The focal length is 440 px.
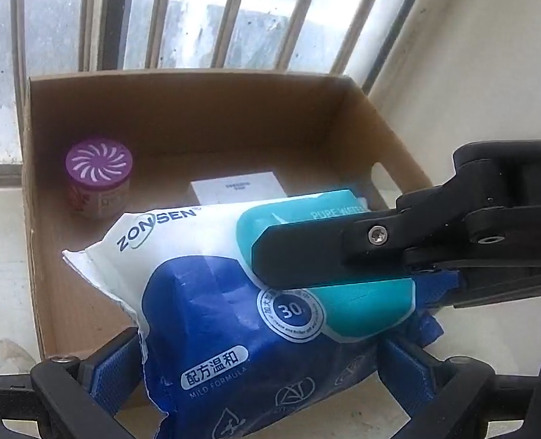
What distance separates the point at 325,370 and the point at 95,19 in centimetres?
67.5

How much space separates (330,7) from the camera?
713mm

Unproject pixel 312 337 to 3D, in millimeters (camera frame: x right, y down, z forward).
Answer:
(12, 34, 123)

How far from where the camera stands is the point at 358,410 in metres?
0.35

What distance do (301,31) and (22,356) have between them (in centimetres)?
67.9

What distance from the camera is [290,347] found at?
0.12 meters

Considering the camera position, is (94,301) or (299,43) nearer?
(94,301)

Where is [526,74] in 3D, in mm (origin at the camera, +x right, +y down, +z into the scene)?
(431, -249, 625)

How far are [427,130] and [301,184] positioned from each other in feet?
1.55

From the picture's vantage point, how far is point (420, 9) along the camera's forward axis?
721mm

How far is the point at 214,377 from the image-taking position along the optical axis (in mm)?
112

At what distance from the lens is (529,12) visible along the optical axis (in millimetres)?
585

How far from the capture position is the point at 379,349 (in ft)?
0.44

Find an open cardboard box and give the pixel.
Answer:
[42, 222]

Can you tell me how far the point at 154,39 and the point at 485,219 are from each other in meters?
0.69

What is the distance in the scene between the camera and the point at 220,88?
43.9cm

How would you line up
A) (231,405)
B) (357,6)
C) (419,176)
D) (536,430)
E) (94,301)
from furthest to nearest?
(357,6)
(419,176)
(94,301)
(231,405)
(536,430)

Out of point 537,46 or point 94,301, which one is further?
point 537,46
